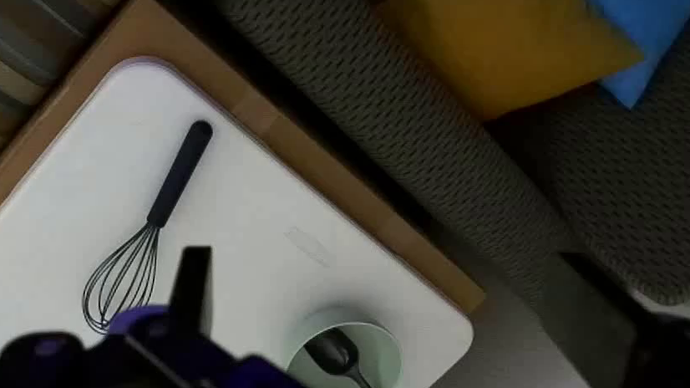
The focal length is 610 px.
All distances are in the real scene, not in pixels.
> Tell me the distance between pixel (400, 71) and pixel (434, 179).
14.0 cm
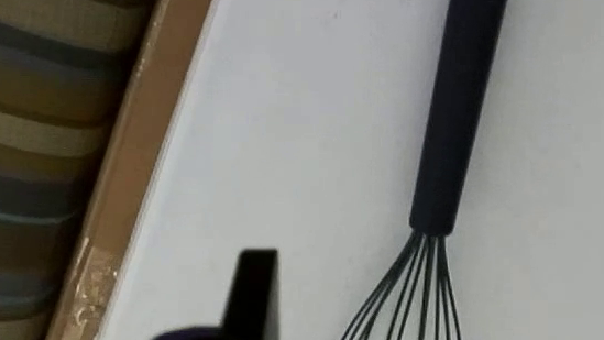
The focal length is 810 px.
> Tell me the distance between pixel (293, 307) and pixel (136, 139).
12.0 cm
